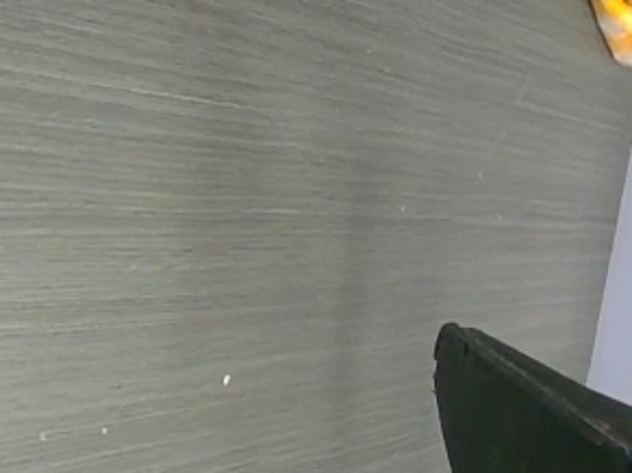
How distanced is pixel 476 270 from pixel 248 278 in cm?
24.6

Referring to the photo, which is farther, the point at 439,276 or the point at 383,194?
the point at 439,276

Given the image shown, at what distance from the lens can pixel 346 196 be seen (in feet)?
1.651

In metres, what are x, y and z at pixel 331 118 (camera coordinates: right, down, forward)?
(0.008, -0.066, 0.480)

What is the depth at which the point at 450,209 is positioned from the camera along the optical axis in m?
0.599

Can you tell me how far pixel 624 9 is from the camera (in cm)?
70.2

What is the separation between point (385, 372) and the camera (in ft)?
1.873

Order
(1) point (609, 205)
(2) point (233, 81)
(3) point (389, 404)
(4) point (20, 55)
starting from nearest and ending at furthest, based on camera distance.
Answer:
(4) point (20, 55) < (2) point (233, 81) < (3) point (389, 404) < (1) point (609, 205)

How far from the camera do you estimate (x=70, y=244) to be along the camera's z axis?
356 millimetres

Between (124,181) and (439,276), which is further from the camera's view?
(439,276)

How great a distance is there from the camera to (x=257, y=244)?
1.477ft

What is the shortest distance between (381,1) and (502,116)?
174 millimetres

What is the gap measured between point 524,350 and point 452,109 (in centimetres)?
24.8

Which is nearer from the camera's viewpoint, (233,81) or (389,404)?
(233,81)

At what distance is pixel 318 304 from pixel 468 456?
1.207 feet

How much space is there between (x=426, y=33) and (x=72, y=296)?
29.0 centimetres

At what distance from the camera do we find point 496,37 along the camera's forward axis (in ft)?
1.989

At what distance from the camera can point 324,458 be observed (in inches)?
21.03

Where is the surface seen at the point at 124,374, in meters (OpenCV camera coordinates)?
(-0.089, 0.065, 0.392)

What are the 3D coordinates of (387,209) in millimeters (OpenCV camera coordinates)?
(43, -17, 538)

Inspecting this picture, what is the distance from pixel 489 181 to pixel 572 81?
14.2 centimetres

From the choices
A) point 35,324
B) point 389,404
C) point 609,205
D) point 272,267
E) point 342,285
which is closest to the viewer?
point 35,324

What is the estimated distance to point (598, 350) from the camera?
874 mm
